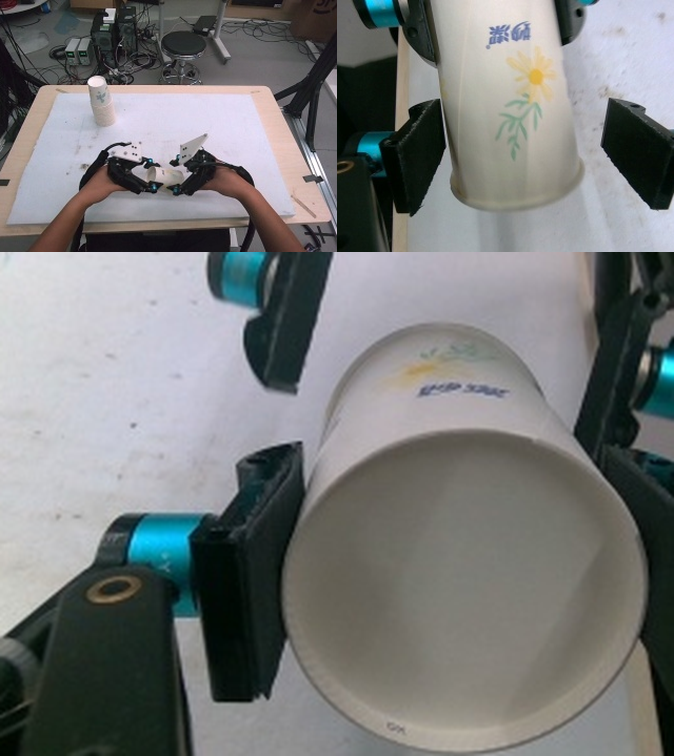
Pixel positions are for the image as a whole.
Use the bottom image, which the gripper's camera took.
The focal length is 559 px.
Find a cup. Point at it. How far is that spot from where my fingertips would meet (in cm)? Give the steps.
Where the fingertips would meet: pixel (450, 516), depth ≈ 11.4 cm
Cup: pixel (462, 596), depth ≈ 8.2 cm
Ahead = object depth - fingertip depth = 8.2 - 11.4 = -3.2 cm
Right of the fingertips ≈ -0.1 cm
Down from the fingertips ≈ 1.0 cm
Distance = √(ahead² + right² + down²) = √((-3.2)² + (-0.1)² + 1.0²) = 3.4 cm
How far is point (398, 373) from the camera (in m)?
0.100
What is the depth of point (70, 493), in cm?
20.4
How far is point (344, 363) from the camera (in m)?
0.266
